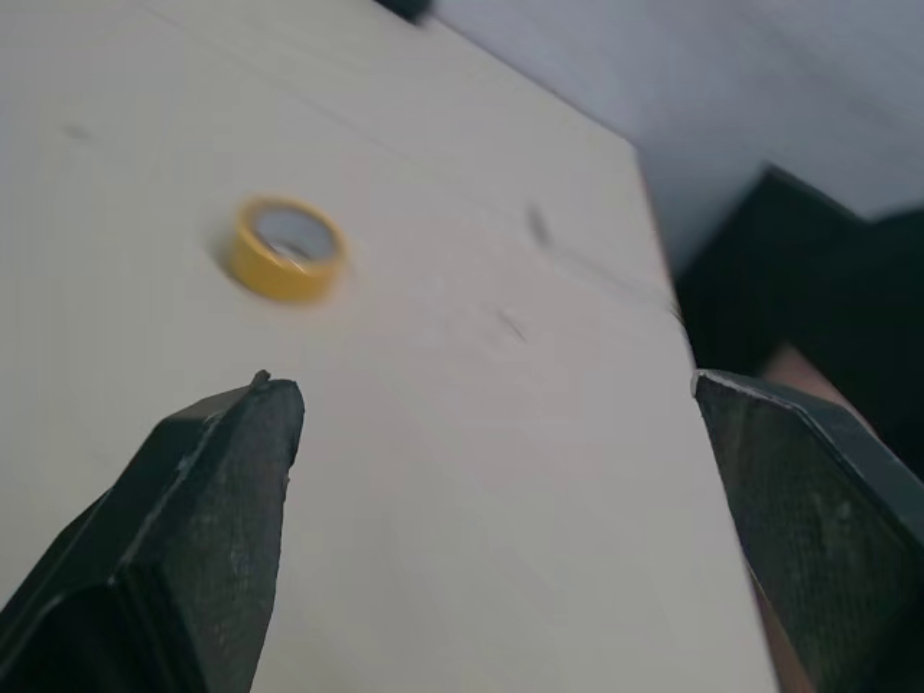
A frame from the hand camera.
**Question:** I'd like to know the width of the yellow tape roll. [centimeters] Roughly is fine. Digits only.
**Answer:** 4

